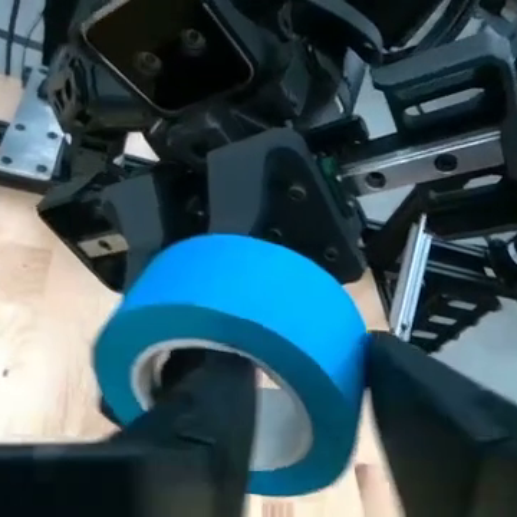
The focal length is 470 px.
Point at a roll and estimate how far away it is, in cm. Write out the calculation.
Position in the image: (229, 295)
Opposite edges: (127, 293), (358, 418)
Size in pixels = sqrt((358 - 127)^2 + (418 - 293)^2) = 263 px
Actual size: about 5.2 cm
Depth = focal length * actual size / size in pixels = 470 * 5.2 / 263 = 9.3 cm
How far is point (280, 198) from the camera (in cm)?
13.7
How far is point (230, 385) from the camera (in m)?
0.076
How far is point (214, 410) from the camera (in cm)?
6.8
